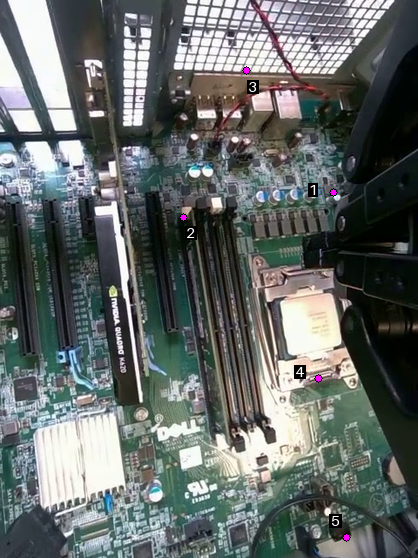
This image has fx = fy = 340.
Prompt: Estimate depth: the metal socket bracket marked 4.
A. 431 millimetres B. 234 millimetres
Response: B. 234 millimetres

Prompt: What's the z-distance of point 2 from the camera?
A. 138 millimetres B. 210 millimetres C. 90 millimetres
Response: B. 210 millimetres

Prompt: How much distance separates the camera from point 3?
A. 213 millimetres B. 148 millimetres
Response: A. 213 millimetres

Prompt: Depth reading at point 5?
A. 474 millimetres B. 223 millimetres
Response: B. 223 millimetres

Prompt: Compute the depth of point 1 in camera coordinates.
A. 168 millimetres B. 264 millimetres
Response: B. 264 millimetres

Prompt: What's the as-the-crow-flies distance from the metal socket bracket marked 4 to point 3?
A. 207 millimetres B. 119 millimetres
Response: A. 207 millimetres

